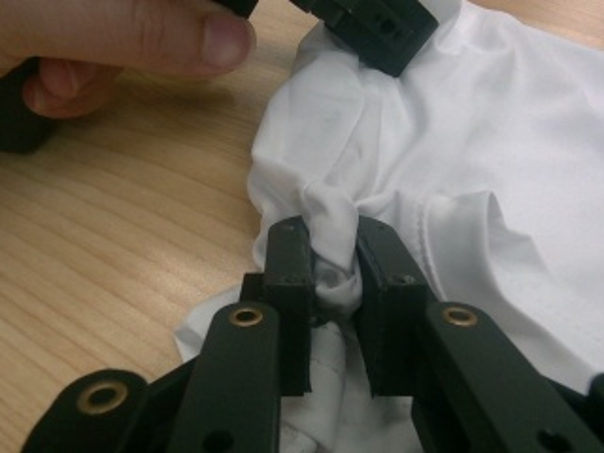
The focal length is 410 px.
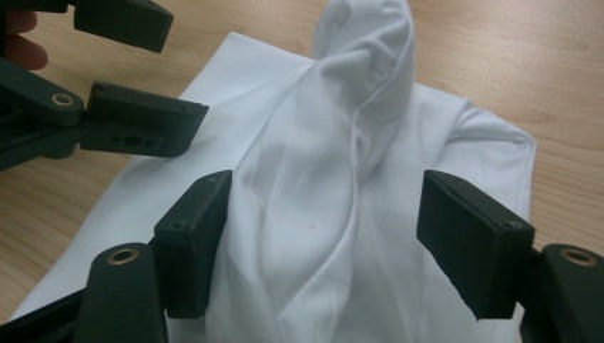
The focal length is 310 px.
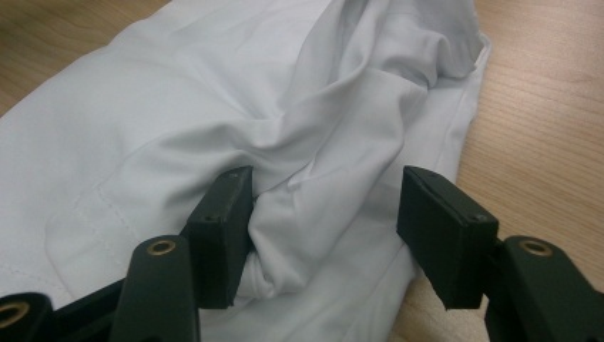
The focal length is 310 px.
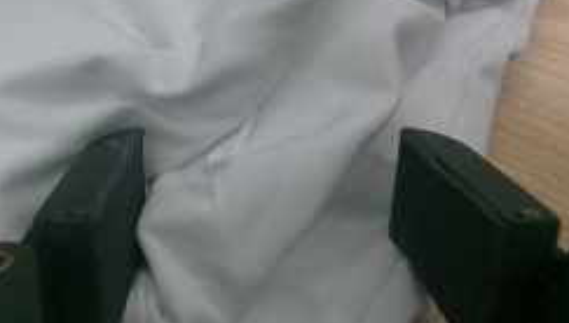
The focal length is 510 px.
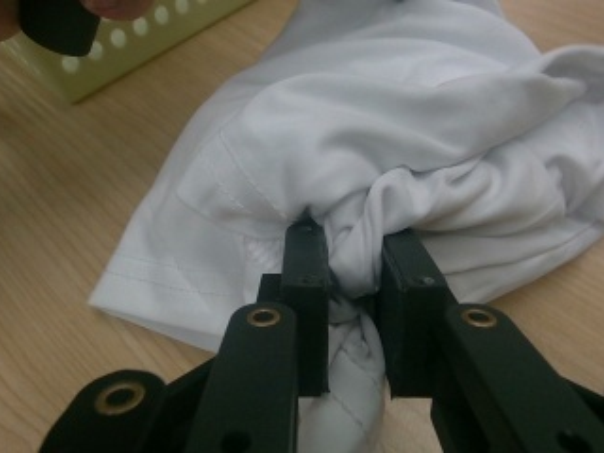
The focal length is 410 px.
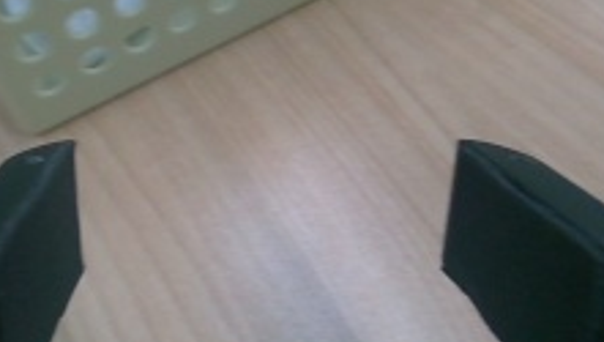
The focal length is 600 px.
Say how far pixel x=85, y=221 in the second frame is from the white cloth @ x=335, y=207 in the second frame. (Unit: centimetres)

12.0

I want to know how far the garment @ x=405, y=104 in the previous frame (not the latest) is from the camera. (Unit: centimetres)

10.1

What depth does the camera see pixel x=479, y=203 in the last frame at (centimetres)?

9.6

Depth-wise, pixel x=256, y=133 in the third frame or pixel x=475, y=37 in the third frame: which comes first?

pixel x=256, y=133 in the third frame

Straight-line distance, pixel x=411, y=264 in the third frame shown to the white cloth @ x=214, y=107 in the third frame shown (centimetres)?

8.2

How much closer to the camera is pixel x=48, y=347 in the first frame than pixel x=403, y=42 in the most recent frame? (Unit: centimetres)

10.4

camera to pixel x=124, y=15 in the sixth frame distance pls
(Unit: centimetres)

16.2

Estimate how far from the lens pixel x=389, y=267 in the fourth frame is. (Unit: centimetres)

9.2

